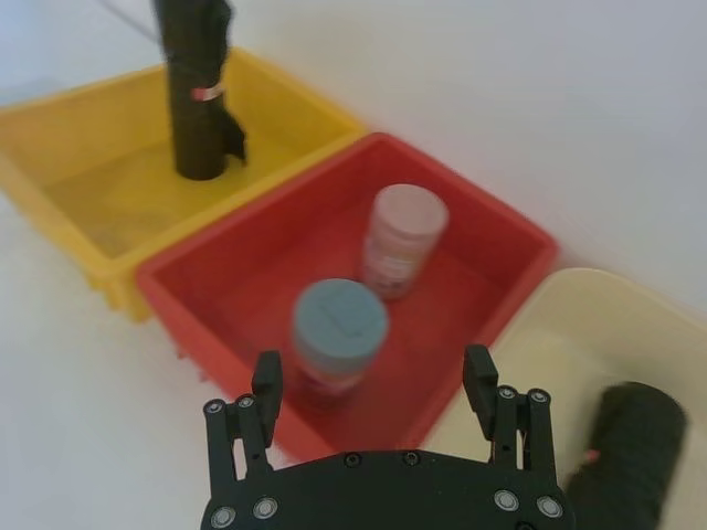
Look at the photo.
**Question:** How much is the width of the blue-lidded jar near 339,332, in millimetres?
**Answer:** 50

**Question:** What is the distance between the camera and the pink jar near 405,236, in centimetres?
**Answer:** 28.5

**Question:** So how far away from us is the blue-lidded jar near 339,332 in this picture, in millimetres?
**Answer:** 222

